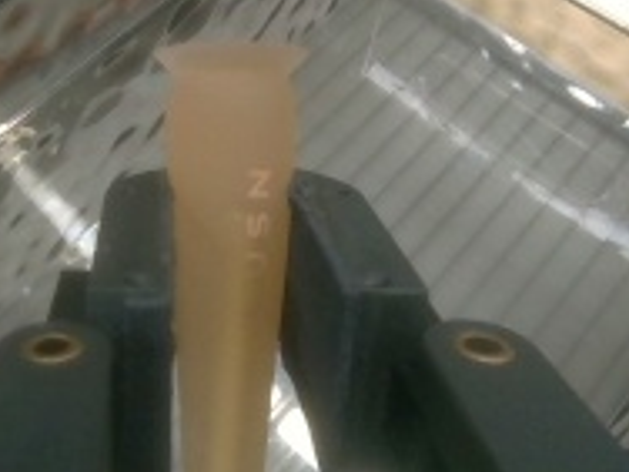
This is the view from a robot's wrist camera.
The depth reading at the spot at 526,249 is 24.6 cm.
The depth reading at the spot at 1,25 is 16.9 cm.
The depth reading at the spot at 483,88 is 26.9 cm.
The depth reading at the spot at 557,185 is 25.8 cm.
